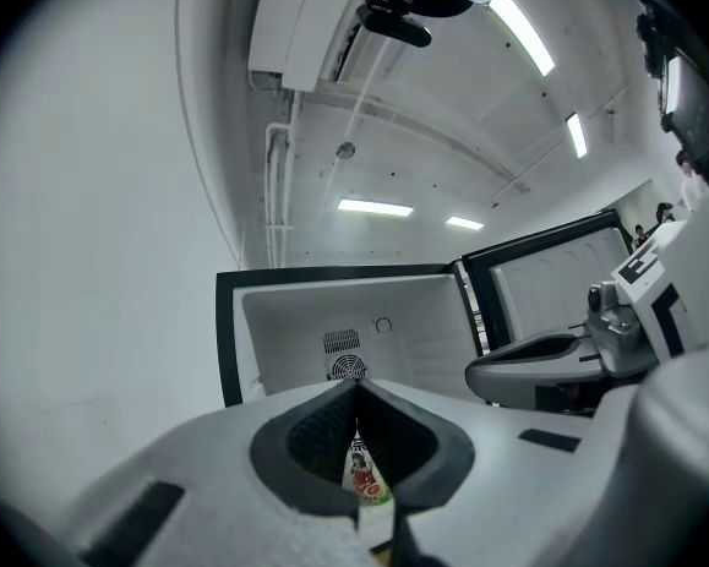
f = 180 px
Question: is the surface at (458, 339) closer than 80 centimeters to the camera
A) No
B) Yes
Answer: B) Yes

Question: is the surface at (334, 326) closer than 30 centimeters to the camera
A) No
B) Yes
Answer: A) No

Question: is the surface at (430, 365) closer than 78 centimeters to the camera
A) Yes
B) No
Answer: A) Yes

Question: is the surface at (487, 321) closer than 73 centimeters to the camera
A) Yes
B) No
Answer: A) Yes

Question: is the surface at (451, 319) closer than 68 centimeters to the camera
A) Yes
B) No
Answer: A) Yes

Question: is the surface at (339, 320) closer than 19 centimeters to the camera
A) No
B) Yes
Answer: A) No

